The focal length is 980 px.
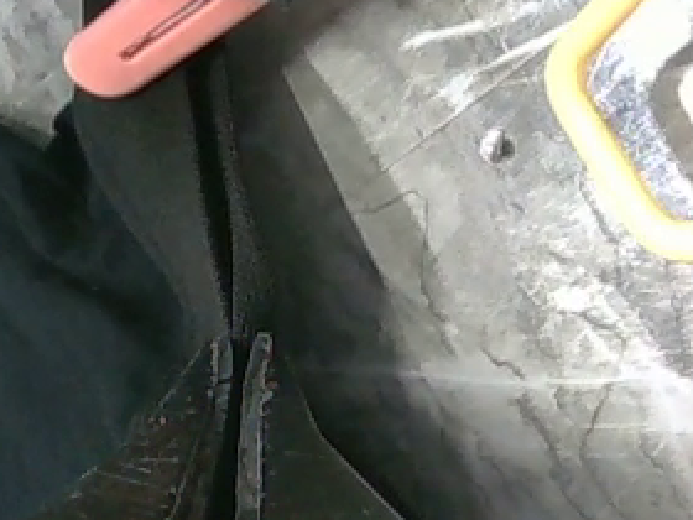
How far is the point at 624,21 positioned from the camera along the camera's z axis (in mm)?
121

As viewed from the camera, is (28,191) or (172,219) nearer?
(172,219)

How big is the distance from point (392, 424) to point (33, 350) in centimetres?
10.7

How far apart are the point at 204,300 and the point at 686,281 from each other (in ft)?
0.244

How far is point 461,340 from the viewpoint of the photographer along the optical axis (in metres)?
0.156

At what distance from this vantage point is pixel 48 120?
232 millimetres

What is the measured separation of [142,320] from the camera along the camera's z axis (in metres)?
0.206

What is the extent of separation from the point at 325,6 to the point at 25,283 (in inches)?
4.27

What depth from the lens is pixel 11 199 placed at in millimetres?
236

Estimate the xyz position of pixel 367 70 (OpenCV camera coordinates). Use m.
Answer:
(0.003, -0.032, 0.164)

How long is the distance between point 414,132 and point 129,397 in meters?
0.092

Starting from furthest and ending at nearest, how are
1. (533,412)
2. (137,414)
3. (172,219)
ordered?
(137,414) → (172,219) → (533,412)

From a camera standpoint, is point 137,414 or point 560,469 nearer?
point 560,469

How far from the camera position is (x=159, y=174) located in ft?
0.560

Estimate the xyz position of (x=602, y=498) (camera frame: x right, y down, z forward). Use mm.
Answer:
(36, 34, 142)

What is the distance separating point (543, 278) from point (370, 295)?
0.034m

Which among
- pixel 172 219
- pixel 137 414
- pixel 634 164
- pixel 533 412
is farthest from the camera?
pixel 137 414

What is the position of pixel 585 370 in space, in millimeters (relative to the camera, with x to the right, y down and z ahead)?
(34, 16, 142)

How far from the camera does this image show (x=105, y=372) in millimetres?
213

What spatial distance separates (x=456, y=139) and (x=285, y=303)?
47 mm

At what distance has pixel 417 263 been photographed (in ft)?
0.526

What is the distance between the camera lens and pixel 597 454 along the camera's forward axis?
142mm

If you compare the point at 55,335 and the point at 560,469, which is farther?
the point at 55,335
